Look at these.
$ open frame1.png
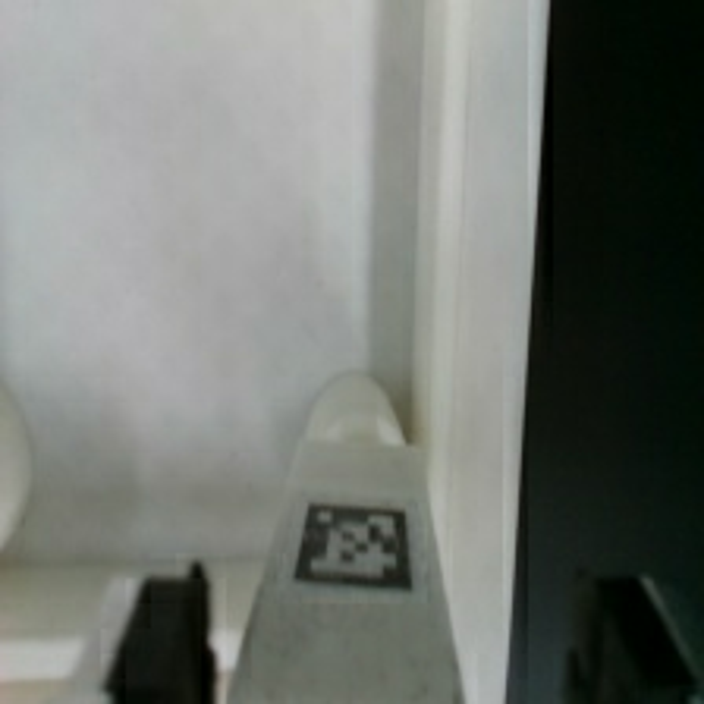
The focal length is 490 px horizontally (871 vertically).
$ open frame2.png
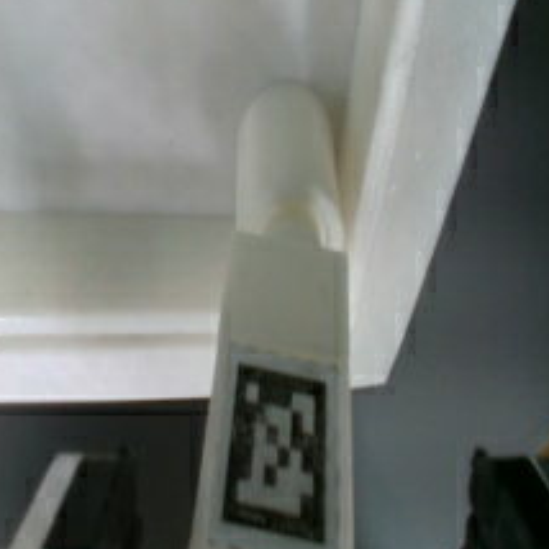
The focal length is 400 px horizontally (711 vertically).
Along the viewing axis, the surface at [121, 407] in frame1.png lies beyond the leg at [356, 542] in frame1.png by 6.0 centimeters.
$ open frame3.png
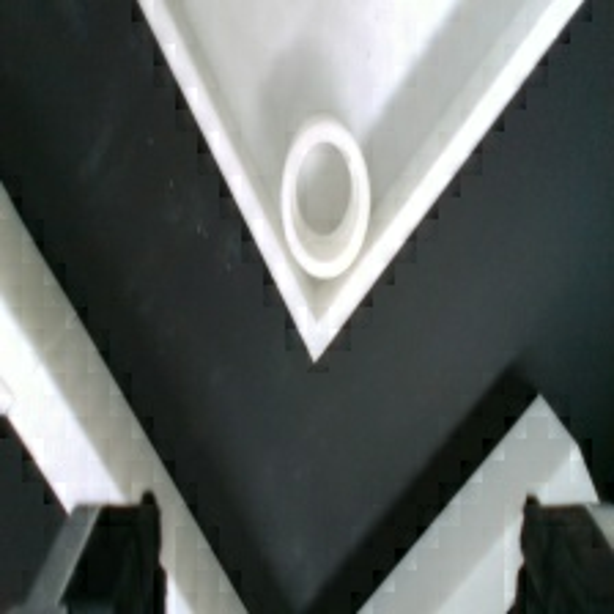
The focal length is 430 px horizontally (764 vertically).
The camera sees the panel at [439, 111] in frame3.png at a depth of 17.9 centimeters.
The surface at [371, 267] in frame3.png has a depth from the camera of 16.0 centimeters.
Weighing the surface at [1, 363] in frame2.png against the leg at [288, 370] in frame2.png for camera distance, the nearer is the leg at [288, 370] in frame2.png.
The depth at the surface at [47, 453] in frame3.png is 16.9 centimeters.
